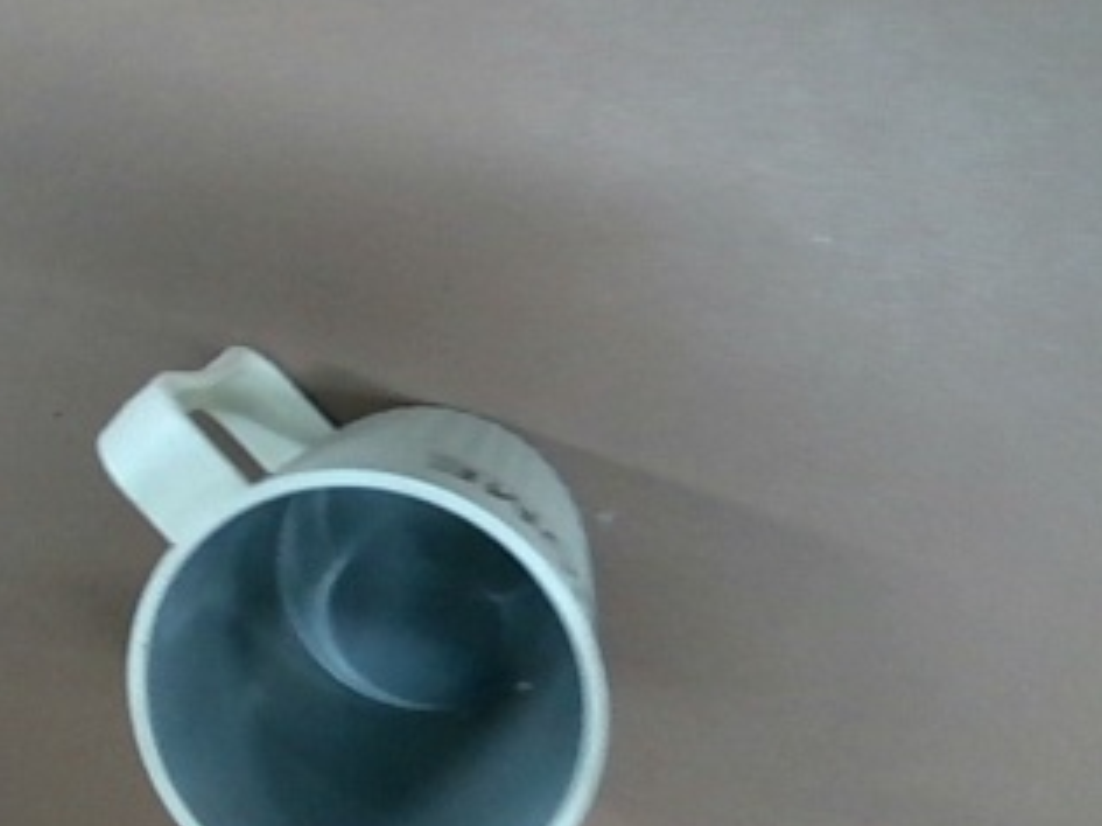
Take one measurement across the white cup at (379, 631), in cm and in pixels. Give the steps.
Actual size ≈ 8.1 cm
Opposite edges: (132, 662), (594, 605)
Apparent size = √((594 − 132)² + (662 − 605)²) = 466 px
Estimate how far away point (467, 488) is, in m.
0.234
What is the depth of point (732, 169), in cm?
29.8
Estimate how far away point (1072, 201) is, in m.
0.289
